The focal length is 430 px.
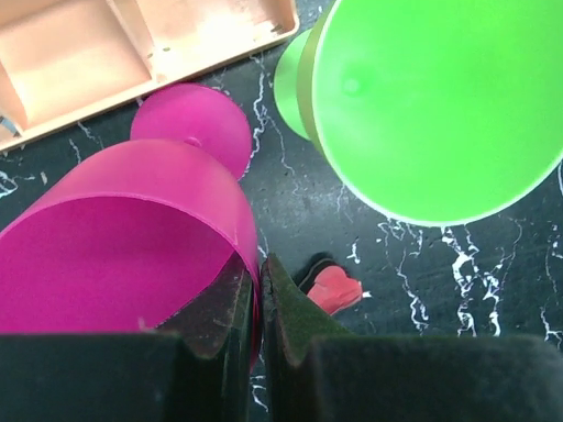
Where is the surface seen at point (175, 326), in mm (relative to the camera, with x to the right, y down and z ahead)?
(-20, 22, 80)

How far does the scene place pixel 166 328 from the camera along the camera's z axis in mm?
80

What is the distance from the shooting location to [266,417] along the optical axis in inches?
13.63

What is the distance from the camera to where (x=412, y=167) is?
0.535ft

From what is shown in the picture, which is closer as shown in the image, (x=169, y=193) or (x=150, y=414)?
(x=150, y=414)

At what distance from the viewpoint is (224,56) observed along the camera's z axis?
0.23 m

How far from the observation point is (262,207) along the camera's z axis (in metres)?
0.30

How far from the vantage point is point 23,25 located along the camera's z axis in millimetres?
227

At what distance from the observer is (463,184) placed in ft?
0.48

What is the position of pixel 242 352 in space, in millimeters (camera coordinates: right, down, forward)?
(-8, 28, 85)

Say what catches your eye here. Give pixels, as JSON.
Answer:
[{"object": "magenta wine glass", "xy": [117, 258]}]

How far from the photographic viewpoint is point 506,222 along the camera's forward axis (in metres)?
0.32

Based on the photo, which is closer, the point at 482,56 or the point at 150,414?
the point at 150,414

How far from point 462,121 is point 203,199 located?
104 millimetres

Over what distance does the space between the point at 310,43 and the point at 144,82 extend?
0.14m

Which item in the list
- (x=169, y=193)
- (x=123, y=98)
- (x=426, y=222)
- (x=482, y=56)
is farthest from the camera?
(x=123, y=98)

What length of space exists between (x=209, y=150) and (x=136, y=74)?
0.06 m

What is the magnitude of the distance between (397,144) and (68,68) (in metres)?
0.19
